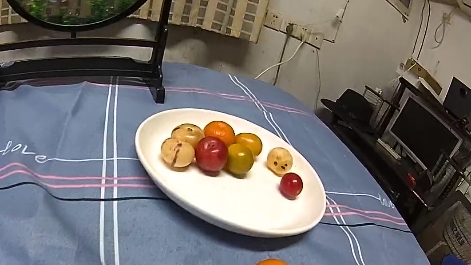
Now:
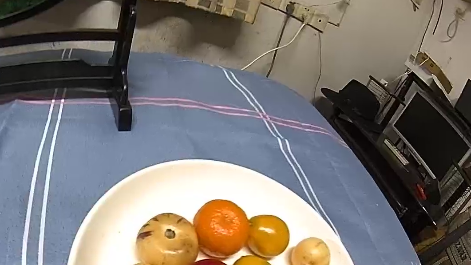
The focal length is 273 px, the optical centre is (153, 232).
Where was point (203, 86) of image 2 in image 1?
[212, 83]
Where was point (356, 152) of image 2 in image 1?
[352, 151]
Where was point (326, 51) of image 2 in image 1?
[324, 65]
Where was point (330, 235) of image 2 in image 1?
[294, 152]
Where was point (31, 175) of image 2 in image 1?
[104, 114]
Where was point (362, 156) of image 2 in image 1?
[357, 154]
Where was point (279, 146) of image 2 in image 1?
[264, 115]
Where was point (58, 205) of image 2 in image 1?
[122, 127]
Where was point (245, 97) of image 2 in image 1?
[242, 90]
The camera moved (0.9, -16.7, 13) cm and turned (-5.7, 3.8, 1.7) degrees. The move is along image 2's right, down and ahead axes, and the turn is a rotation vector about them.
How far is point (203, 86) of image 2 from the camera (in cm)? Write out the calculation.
In image 1: (212, 83)
Lens distortion: too large to triangulate
Estimated depth ≈ 40.0 cm
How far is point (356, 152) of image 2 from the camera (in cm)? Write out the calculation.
In image 1: (352, 151)
Lens distortion: too large to triangulate
Estimated depth ≈ 83.3 cm
